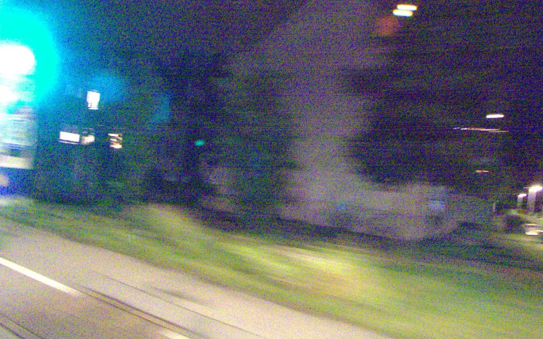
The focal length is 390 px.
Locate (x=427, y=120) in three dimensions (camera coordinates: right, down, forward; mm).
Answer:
(2900, -873, 7283)

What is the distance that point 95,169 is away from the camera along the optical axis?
15009 mm

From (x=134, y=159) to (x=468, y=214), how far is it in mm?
13626

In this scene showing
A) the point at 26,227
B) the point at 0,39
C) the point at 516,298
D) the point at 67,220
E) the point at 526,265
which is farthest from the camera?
the point at 526,265

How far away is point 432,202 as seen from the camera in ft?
55.9

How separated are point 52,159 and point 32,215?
5.99m

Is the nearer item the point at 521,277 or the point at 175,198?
the point at 521,277

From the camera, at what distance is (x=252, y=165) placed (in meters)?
10.4

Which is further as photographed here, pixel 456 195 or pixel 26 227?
pixel 456 195

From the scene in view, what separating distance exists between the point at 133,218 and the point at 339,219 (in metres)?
10.5

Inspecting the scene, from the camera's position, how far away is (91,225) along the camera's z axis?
25.1 ft

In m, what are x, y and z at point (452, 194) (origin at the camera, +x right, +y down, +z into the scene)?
(9.26, 1.26, 19.77)

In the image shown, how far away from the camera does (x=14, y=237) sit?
20.1ft

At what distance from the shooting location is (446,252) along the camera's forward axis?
13150 millimetres

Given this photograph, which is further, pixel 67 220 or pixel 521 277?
pixel 521 277

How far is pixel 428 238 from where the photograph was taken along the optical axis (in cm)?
1718

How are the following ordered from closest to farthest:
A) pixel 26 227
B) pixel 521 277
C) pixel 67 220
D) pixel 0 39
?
pixel 0 39 → pixel 26 227 → pixel 67 220 → pixel 521 277

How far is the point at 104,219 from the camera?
915 cm

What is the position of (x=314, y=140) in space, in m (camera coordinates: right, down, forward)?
(1.95, -1.27, 17.76)

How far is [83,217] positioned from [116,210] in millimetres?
1210

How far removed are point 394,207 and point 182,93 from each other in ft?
93.3

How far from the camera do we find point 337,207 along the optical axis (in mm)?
16938

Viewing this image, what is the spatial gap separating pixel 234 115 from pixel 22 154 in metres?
4.78
